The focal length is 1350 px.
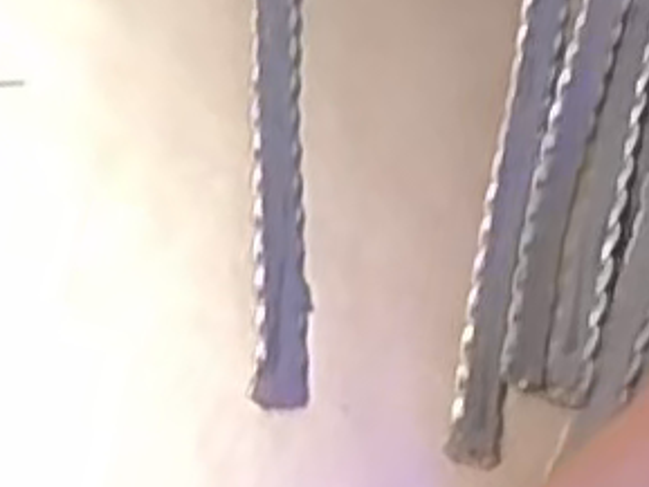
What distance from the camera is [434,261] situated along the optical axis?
35.6 centimetres

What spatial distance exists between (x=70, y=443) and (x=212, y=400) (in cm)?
3.5

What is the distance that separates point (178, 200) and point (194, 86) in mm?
32

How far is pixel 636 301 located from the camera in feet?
1.120

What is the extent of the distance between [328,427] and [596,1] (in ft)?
0.448

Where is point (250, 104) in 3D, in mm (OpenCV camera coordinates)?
(-20, -38, 366)

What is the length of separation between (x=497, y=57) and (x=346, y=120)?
0.150 feet

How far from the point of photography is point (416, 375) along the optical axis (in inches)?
13.63

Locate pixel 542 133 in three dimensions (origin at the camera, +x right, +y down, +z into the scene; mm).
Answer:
(59, -30, 360)

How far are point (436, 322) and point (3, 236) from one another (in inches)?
4.49

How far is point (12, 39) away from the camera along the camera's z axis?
1.219 ft

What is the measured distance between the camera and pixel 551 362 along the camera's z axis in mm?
341

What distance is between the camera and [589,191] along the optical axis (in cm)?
35.1

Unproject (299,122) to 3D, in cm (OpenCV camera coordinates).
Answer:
(-0.6, -3.3, 36.4)

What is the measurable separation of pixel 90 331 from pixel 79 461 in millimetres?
32

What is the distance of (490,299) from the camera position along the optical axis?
347 mm

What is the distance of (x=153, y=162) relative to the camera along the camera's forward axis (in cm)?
36.2

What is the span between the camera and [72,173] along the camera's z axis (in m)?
0.363
